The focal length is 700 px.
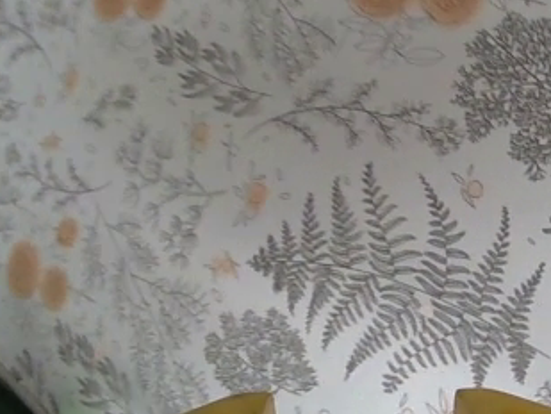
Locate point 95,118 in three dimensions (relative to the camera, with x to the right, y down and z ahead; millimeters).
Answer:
(-118, -59, 476)

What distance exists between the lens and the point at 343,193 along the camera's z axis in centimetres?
34.2

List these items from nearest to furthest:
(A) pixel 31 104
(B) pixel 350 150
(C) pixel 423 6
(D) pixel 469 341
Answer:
(D) pixel 469 341
(C) pixel 423 6
(B) pixel 350 150
(A) pixel 31 104

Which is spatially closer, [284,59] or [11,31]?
[284,59]

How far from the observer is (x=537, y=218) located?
0.278m

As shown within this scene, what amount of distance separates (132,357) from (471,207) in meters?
0.234

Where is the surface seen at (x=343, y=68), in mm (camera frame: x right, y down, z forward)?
(35, -70, 347)

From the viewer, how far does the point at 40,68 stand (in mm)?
524

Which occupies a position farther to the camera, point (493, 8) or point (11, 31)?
point (11, 31)

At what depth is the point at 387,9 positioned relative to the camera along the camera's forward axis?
331 mm

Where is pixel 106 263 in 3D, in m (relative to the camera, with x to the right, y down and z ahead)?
(-0.105, 0.034, 0.456)

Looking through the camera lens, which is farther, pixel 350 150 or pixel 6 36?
pixel 6 36

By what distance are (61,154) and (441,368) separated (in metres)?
0.312

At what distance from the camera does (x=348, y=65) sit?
345 mm

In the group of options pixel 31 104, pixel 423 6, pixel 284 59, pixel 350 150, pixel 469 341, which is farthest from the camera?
pixel 31 104

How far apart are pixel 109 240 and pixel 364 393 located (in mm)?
204

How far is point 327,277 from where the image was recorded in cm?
34.6

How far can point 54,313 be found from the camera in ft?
1.603

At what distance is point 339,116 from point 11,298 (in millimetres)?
300

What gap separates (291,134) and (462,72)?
100 millimetres

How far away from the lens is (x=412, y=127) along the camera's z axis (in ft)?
1.047

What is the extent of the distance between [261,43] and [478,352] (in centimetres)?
20.1

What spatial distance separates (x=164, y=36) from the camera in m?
0.438
